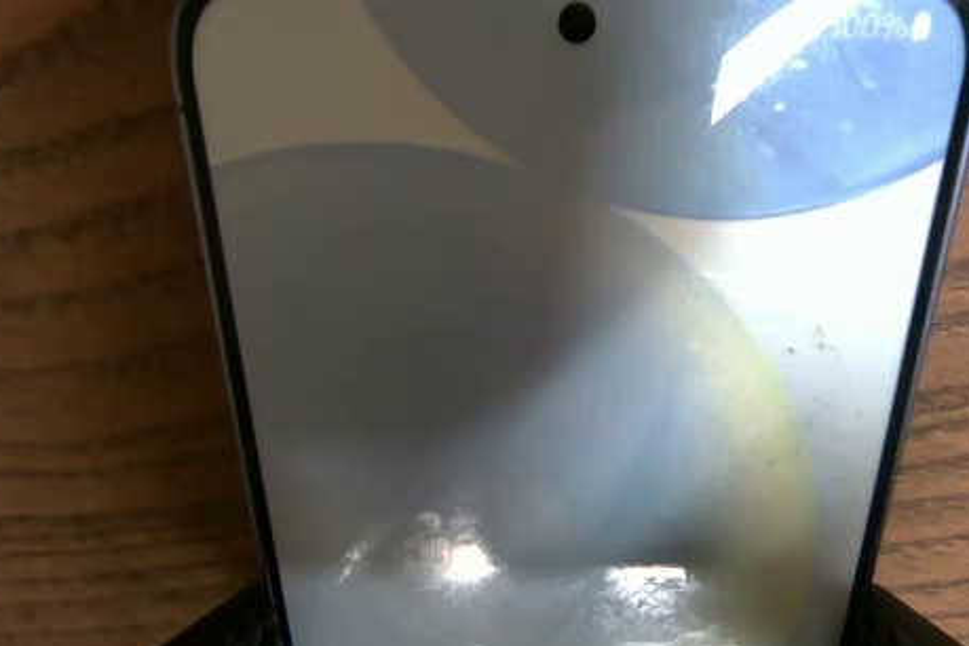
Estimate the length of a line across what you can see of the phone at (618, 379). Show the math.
Actual size: about 7.2 cm
Edge pixels: (229, 379), (915, 379)
Size in pixels = 915 - 229 = 686 px
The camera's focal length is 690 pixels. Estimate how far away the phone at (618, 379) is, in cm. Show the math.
Depth = focal length * actual size / size in pixels = 690 * 7.2 / 686 = 7.2 cm
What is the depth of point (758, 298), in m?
0.065
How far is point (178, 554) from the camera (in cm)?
9.3
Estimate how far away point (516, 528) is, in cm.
7.7
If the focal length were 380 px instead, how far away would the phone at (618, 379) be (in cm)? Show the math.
Depth = focal length * actual size / size in pixels = 380 * 7.2 / 686 = 4.0 cm
